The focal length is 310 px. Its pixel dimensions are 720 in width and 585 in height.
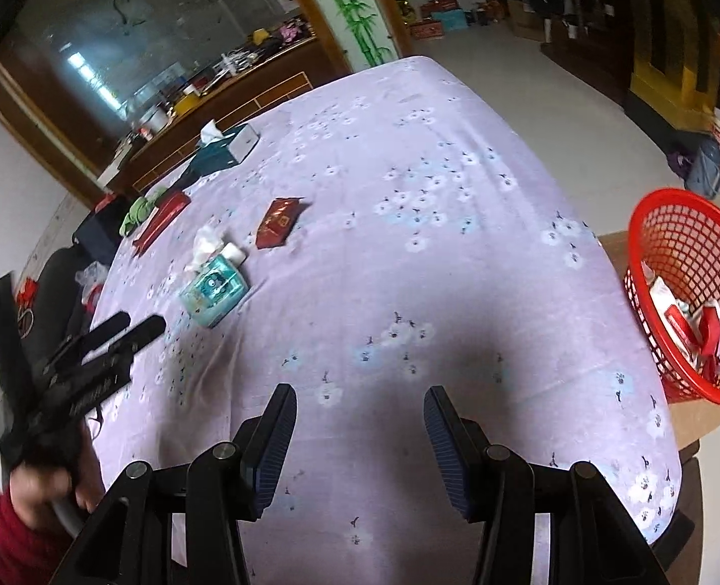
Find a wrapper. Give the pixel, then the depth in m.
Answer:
(278,221), 0.353 m

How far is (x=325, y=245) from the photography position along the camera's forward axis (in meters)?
0.333

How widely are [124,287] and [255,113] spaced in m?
0.824

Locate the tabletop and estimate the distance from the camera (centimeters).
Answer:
[415,245], 28.6 centimeters

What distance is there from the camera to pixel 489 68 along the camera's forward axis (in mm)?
1923

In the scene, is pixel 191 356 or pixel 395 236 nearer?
pixel 395 236

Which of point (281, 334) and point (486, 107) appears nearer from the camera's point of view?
point (281, 334)

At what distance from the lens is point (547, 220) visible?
0.238 m

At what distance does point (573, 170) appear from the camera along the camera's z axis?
116.3cm

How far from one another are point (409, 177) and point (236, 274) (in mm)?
229

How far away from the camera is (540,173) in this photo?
10.64 inches

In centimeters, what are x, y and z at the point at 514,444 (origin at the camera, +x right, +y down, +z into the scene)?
(10.3, 9.9, 16.8)

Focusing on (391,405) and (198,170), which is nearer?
(391,405)

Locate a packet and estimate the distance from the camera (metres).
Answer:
[214,290], 0.331 metres

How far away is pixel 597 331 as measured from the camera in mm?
177

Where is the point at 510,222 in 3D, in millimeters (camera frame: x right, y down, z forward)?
(137, -66, 255)

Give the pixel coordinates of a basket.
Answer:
(693, 296)

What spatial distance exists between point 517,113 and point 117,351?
2105 mm

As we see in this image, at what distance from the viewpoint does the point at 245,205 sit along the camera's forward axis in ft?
1.488

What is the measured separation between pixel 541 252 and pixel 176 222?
2.060 feet

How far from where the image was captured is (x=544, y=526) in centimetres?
12.7
